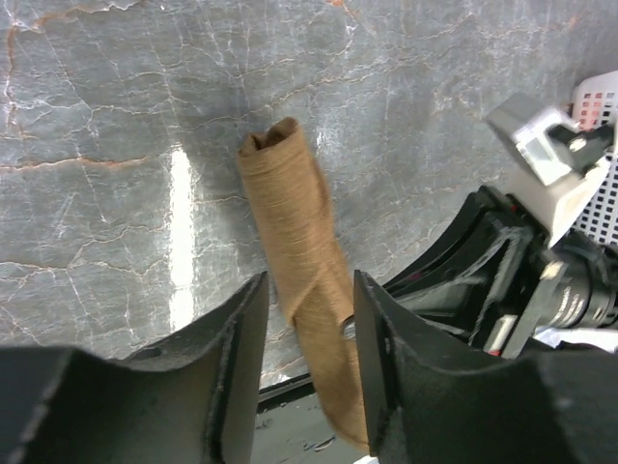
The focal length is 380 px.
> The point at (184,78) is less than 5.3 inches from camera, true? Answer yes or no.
No
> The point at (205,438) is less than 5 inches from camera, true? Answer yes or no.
Yes
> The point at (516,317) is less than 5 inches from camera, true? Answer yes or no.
No
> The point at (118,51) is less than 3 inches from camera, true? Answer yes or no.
No
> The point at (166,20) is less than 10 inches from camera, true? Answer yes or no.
Yes
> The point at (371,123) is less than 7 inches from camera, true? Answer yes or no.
No
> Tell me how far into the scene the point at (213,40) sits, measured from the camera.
8.6 inches or so.
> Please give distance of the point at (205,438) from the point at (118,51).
It's about 7.9 inches.
